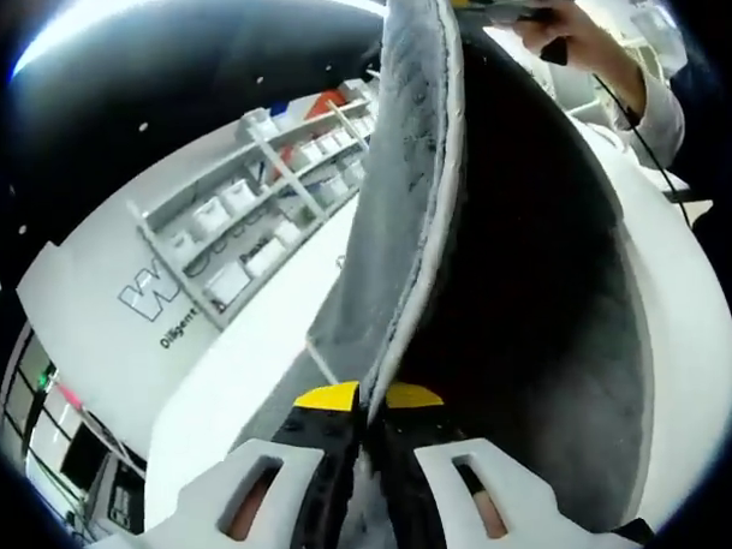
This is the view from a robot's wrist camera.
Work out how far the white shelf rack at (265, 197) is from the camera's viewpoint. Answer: 2.27 meters
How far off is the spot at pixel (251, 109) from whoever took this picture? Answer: 2.90 meters
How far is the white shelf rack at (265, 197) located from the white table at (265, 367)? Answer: 2.26 meters
